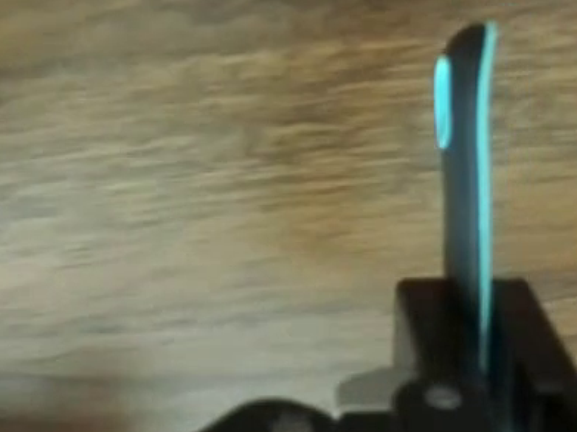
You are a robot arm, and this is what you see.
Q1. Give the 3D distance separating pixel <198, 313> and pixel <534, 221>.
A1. Around 3.2 inches

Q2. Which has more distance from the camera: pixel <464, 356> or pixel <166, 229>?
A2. Pixel <166, 229>

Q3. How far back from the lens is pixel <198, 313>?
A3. Around 10.0 inches

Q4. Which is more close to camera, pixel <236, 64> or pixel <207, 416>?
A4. Pixel <236, 64>

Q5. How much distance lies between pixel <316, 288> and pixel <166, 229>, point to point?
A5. Around 1.5 inches

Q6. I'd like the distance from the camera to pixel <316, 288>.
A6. Around 9.9 inches

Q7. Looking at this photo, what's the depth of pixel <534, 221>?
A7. Around 9.5 inches

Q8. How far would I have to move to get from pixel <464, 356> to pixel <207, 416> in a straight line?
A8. Around 5.7 inches

